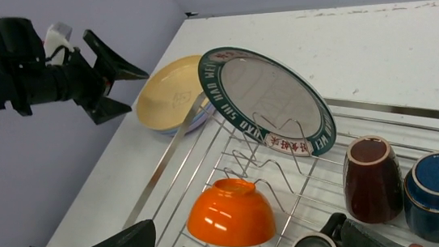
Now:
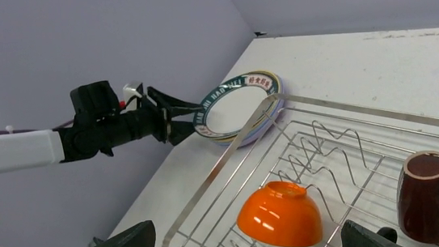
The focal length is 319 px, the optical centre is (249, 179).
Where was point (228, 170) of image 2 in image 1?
[170, 171]
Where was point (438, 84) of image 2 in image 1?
[367, 68]
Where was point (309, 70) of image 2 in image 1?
hidden
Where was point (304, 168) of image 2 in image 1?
[249, 161]
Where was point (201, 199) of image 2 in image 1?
[145, 205]
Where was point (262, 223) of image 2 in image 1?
[214, 225]
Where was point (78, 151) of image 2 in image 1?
moved
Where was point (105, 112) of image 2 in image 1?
moved
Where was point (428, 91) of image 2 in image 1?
[358, 75]
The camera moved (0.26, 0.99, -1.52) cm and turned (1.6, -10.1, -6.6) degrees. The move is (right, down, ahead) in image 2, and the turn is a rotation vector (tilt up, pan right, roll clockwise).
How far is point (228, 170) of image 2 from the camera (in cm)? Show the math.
Match in image 1: (170, 171)
Lens distortion: small
Without the rotation = (170, 171) rotated by (-1.6, 10.1, 6.6) degrees = (229, 174)
Disparity in y = 174 - 170 = 4 px, too small to triangulate
Depth by eye ≈ 65.7 cm
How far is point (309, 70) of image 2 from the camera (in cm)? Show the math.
Match in image 1: hidden, so can't triangulate
Depth by eye ≈ 67.1 cm
